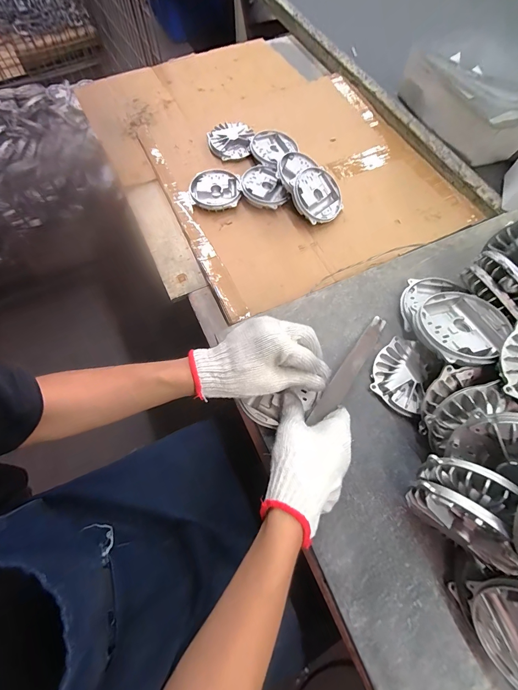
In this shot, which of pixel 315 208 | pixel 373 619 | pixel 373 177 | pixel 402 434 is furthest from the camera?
pixel 373 177

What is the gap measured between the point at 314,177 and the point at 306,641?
79.7 centimetres

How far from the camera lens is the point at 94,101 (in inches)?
33.89

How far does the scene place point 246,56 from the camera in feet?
3.034

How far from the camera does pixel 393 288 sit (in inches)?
19.94

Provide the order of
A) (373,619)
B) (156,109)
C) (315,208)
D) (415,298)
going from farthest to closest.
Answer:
(156,109)
(315,208)
(415,298)
(373,619)

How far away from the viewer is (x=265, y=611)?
0.266 meters

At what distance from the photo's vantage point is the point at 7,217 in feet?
3.796

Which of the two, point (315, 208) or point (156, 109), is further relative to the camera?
point (156, 109)

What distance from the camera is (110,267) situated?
1.453m

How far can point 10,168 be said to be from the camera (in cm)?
122.3

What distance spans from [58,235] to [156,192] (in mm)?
823

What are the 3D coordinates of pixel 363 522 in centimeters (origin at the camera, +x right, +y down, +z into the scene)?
(12.4, 21.0, 37.4)

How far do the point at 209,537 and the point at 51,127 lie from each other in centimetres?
156.0

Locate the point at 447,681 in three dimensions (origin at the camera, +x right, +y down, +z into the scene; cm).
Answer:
(19.0, 33.9, 31.8)

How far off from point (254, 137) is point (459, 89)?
43.3 cm

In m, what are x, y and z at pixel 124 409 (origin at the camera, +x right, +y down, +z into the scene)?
(-0.155, 0.074, 0.364)

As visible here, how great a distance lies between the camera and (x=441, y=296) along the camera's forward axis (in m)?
0.419

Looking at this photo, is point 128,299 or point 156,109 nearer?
point 156,109

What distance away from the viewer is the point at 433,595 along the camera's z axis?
34.5cm

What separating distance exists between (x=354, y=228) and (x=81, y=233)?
1139 millimetres

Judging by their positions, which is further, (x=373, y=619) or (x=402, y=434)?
(x=402, y=434)

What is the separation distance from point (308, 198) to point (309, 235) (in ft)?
0.234
